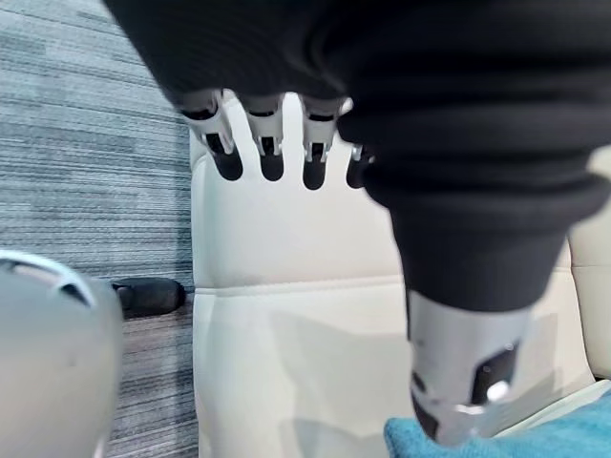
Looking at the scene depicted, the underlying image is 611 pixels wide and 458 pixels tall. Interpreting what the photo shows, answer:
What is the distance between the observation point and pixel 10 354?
165mm

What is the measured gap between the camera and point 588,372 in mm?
431

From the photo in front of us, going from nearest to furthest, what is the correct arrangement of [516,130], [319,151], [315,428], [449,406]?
[516,130], [449,406], [319,151], [315,428]

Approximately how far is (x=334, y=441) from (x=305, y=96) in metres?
0.244

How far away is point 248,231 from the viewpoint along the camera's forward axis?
252 millimetres

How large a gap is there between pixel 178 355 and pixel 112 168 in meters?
0.384

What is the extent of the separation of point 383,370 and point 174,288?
452 millimetres

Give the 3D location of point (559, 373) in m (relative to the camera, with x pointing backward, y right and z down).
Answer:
(-0.391, 0.335, 0.185)

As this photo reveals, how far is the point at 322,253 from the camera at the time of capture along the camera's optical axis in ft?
0.804

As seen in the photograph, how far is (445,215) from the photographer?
4.9cm

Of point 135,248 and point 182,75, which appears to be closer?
point 182,75

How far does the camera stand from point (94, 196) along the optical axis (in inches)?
21.30

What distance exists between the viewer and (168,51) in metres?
0.065

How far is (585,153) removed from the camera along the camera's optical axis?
0.144 feet

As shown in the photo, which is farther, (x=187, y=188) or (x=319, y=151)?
(x=187, y=188)

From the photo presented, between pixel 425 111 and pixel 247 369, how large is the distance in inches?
9.47

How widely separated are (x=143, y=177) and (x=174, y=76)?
591 millimetres

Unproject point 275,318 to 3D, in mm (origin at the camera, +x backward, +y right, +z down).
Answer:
(-235, -31, 66)

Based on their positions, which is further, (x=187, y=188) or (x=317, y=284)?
(x=187, y=188)

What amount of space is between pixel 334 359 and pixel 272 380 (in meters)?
0.052

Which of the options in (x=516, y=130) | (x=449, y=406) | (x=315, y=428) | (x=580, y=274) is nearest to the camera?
(x=516, y=130)

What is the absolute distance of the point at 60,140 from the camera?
1.739 ft

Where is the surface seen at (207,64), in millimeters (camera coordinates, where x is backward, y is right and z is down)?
(-68, -25, -41)
